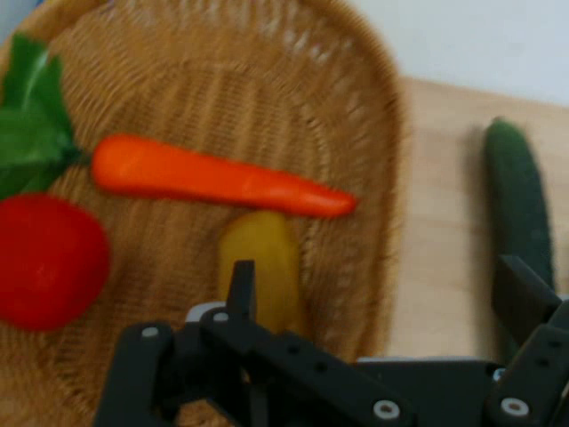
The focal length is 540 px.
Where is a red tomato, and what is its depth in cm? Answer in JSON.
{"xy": [48, 258], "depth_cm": 29.6}
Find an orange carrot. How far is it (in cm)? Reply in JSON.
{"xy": [214, 179], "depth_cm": 35.7}
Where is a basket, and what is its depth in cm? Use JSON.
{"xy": [268, 79], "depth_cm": 41.5}
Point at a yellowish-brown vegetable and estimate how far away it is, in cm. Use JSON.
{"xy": [268, 267], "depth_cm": 31.0}
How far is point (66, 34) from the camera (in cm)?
38.4
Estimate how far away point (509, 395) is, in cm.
9.7
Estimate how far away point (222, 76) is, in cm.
41.7
